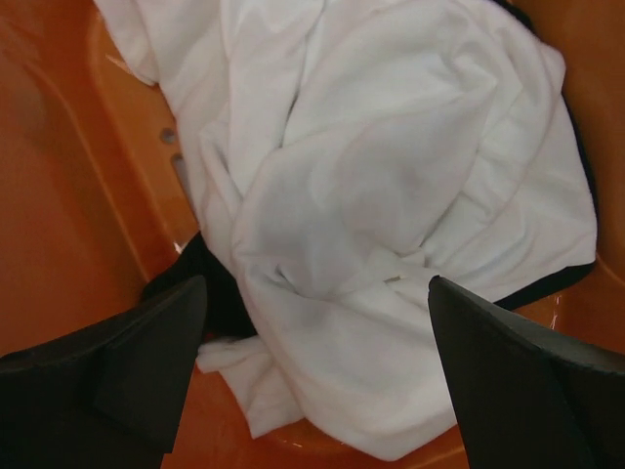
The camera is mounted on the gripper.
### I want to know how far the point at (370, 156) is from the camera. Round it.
18 centimetres

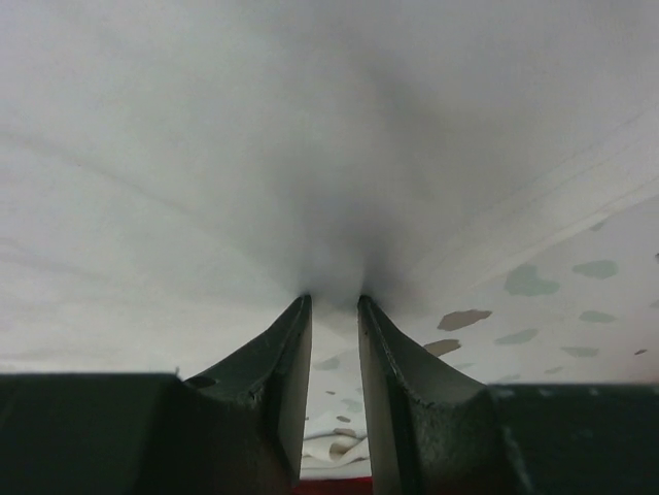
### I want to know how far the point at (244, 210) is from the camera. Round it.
12 centimetres

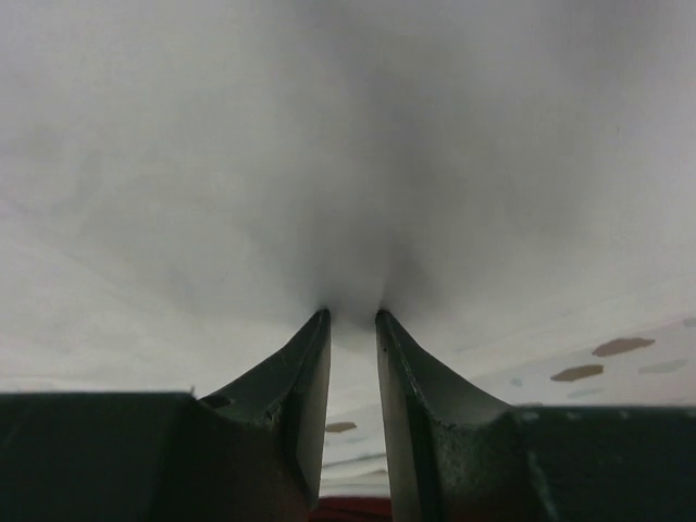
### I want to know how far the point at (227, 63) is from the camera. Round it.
9 centimetres

